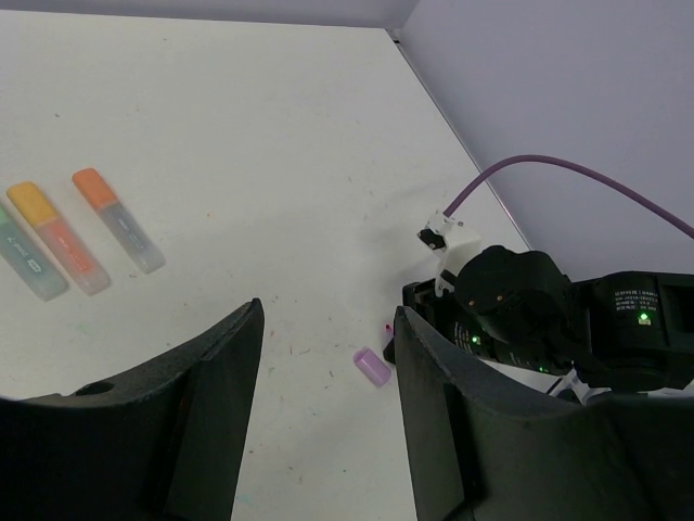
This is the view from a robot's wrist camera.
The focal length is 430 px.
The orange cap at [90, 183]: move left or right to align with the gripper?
right
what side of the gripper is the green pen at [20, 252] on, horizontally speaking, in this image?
left
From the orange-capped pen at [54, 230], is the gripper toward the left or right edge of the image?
right
